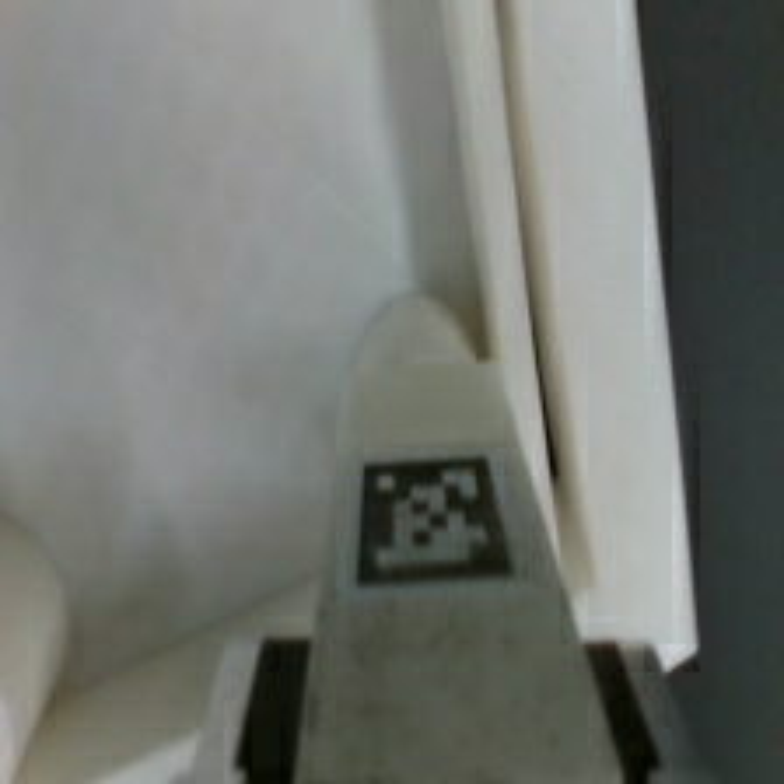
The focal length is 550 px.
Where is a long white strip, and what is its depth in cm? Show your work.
Location: (572, 68)
Edge pixels: (547, 336), (662, 324)
Span in the image = √((662 - 547)² + (336 - 324)²) = 116 px
True span ≈ 2.2 cm
Distance from the camera = focal length · true span / span in the image = 550 · 2.2 / 116 = 10.4 cm
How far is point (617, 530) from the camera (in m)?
0.117
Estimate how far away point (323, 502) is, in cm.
14.2
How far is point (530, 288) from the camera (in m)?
0.108
